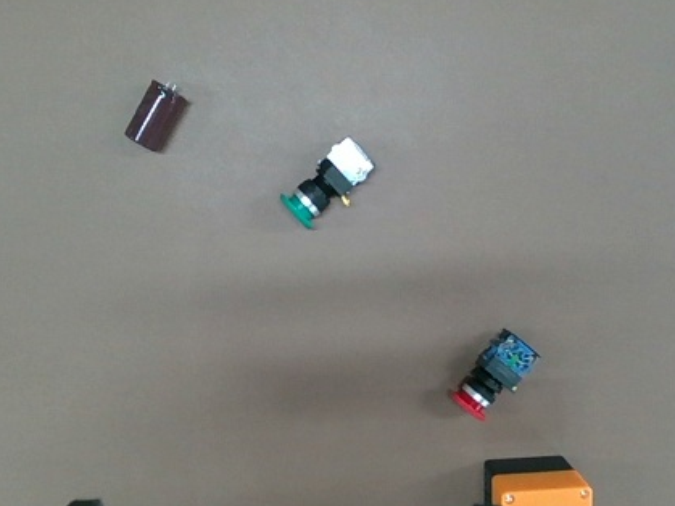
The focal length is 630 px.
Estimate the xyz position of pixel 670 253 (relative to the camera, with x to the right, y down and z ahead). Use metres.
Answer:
(0.295, 0.001, 0.552)

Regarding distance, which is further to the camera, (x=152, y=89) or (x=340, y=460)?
(x=340, y=460)

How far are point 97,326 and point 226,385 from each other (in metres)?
0.13

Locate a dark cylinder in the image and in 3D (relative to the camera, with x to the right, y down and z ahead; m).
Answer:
(155, 115), at (-0.148, -0.111, 0.511)

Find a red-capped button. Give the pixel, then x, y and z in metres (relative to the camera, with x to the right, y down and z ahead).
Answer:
(495,376), at (0.136, 0.107, 0.534)

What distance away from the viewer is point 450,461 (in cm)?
57.1

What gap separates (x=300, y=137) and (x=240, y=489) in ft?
1.07

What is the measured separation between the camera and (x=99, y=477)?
568mm

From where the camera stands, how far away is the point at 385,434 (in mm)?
567

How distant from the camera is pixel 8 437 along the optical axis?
563 millimetres

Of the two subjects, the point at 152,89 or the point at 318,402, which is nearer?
the point at 152,89

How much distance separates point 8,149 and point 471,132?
0.40 m

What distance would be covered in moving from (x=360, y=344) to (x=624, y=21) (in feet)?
1.16

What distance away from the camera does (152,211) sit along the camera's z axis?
0.54 m

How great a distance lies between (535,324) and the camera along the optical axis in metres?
0.56

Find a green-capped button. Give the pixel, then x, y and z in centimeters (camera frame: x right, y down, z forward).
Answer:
(326,184), at (-0.9, -5.6, 51.9)

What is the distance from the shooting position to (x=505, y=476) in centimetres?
54.1

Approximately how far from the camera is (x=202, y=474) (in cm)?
56.9

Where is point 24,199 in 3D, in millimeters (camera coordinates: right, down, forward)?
(-271, -46, 540)

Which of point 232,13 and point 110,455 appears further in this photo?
point 110,455
